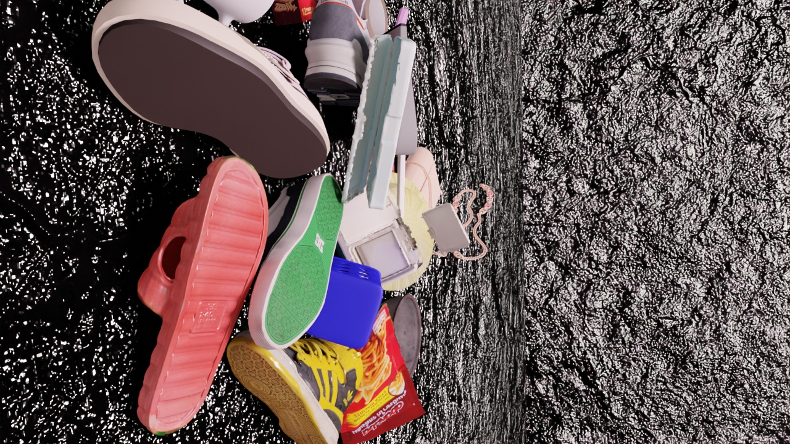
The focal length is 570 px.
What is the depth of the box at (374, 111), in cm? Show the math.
Edges: (404, 38), (370, 208)
Actual size across the line of sight ~ 20.4 cm
Size in the image = sqrt((404 - 370)**2 + (208 - 38)**2) = 173 px
Distance = focal length * actual size / size in the image = 570 * 20.4 / 173 = 67.2 cm
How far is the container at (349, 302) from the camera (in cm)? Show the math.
Edges: (362, 264), (335, 343)
Actual size across the line of sight ~ 10.2 cm
Size in the image = sqrt((362 - 335)**2 + (343 - 264)**2) = 83 px
Distance = focal length * actual size / size in the image = 570 * 10.2 / 83 = 70.0 cm
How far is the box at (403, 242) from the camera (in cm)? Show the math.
Edges: (346, 259), (423, 195)
Actual size across the line of sight ~ 13.3 cm
Size in the image = sqrt((423 - 346)**2 + (259 - 195)**2) = 100 px
Distance = focal length * actual size / size in the image = 570 * 13.3 / 100 = 75.8 cm
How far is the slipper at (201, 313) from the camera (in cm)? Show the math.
Edges: (244, 160), (140, 420)
Actual size across the line of sight ~ 24.9 cm
Size in the image = sqrt((244 - 140)**2 + (420 - 160)**2) = 280 px
Distance = focal length * actual size / size in the image = 570 * 24.9 / 280 = 50.7 cm
